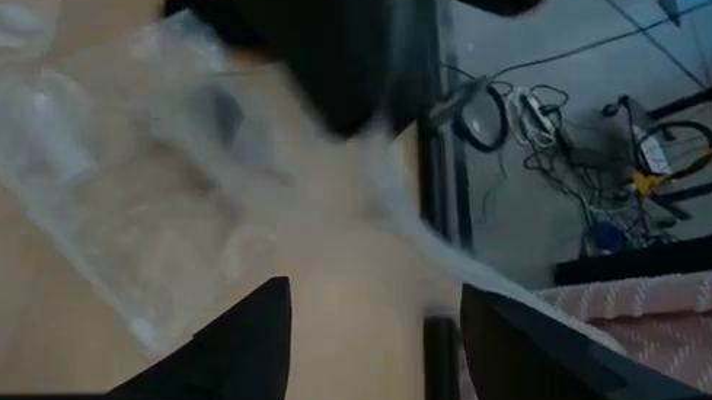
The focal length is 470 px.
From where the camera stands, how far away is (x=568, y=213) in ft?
6.901

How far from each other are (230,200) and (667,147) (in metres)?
2.743

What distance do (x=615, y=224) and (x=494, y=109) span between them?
2.826ft

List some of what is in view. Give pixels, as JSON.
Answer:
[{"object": "film", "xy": [440, 248]}]

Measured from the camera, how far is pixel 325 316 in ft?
1.093

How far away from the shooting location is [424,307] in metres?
0.399

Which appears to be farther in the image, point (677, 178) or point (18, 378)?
point (677, 178)

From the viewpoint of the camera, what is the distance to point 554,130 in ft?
7.137

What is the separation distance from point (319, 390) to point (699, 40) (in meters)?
4.652

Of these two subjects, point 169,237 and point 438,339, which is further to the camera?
point 438,339

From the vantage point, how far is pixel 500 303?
90mm

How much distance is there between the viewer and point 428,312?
0.401 meters

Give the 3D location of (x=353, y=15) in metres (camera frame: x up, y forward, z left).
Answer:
(0.027, 0.071, 0.001)

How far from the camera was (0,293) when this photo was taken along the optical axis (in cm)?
21.6

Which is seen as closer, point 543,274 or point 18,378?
point 18,378

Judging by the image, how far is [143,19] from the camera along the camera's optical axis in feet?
0.996

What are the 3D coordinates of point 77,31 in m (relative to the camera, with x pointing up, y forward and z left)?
(0.100, 0.273, 0.165)

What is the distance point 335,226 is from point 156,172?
0.137 metres
